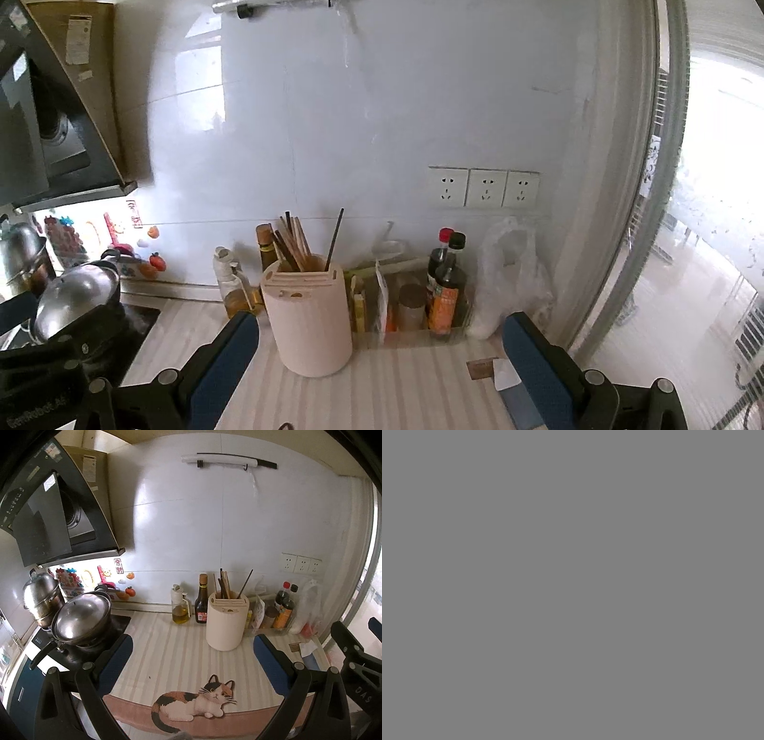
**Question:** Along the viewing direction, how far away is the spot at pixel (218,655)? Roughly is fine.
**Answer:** 526 mm

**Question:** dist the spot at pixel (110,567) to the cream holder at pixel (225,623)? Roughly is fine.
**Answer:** 573 mm

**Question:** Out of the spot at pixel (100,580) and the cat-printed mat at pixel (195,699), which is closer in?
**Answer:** The cat-printed mat at pixel (195,699)

